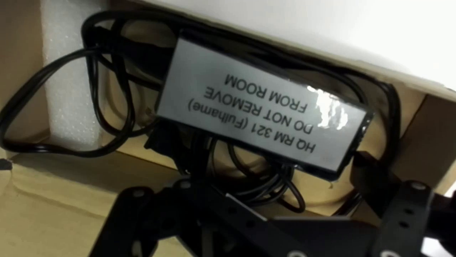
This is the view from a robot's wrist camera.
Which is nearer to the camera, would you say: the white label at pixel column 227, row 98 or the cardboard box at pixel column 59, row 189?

the white label

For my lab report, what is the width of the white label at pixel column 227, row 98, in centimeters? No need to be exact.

approx. 4 centimeters

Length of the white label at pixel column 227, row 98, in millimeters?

approx. 101 millimeters

